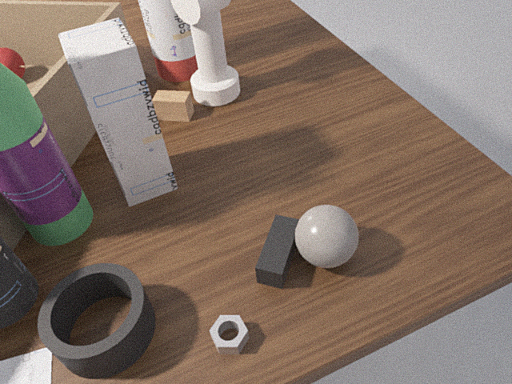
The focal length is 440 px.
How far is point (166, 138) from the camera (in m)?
0.652
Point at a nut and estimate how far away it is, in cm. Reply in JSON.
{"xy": [229, 324], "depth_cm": 43.1}
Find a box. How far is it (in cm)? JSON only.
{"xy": [120, 107], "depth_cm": 46.4}
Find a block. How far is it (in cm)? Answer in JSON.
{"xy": [277, 252], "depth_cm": 46.2}
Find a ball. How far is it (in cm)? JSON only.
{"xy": [326, 236], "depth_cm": 43.3}
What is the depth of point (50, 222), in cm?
49.8
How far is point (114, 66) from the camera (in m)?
0.432
